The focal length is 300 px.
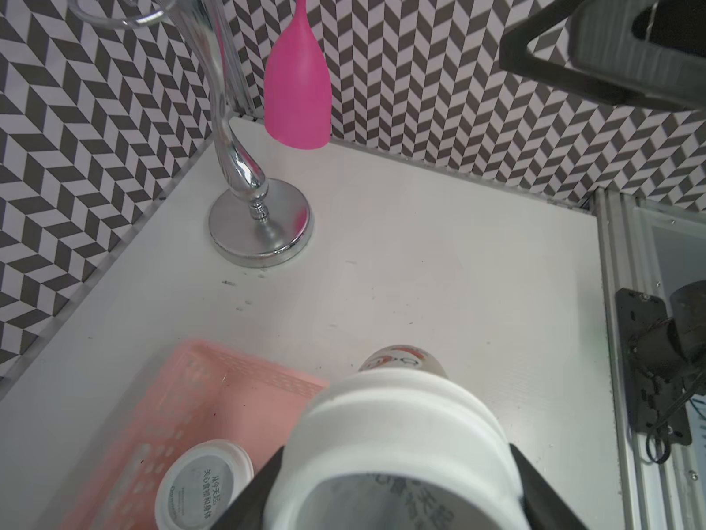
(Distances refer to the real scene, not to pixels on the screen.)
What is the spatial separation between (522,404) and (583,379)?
98 millimetres

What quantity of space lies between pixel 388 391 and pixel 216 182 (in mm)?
546

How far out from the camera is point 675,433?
1.033 ft

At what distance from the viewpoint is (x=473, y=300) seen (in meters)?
0.420

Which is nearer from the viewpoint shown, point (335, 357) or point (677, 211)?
point (335, 357)

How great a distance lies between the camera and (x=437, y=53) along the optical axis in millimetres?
476

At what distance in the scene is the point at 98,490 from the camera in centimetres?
25.2

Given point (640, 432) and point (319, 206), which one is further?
point (319, 206)

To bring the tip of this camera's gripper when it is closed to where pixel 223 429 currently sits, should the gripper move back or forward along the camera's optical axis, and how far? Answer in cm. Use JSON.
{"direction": "forward", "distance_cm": 24.7}

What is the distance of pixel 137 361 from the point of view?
0.384 meters

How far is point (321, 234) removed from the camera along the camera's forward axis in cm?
48.1

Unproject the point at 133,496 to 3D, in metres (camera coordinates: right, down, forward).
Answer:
(-0.201, 0.200, 0.284)

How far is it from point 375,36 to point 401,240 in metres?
0.316

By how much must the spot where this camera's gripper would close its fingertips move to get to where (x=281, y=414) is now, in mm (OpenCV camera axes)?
(-91, 107, 253)

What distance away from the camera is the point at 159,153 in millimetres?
505

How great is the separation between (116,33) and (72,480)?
0.481 meters

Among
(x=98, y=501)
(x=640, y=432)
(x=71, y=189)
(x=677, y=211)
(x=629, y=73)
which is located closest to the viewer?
(x=629, y=73)

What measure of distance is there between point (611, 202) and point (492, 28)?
35.6 cm

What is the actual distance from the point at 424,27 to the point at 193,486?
60.2 cm

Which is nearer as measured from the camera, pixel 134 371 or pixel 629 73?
pixel 629 73

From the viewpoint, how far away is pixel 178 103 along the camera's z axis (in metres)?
0.518

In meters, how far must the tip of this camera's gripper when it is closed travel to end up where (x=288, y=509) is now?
0.040

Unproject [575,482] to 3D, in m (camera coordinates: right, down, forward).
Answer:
(0.257, 0.236, 0.304)

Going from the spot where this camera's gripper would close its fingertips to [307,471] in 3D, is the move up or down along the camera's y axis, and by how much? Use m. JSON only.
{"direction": "up", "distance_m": 0.017}

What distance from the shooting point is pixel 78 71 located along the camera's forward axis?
38.9 cm

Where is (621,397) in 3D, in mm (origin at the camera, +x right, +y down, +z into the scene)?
(350, 161, 342)

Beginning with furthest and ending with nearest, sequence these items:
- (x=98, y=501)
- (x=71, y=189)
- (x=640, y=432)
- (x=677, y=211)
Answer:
(x=677, y=211) → (x=71, y=189) → (x=640, y=432) → (x=98, y=501)
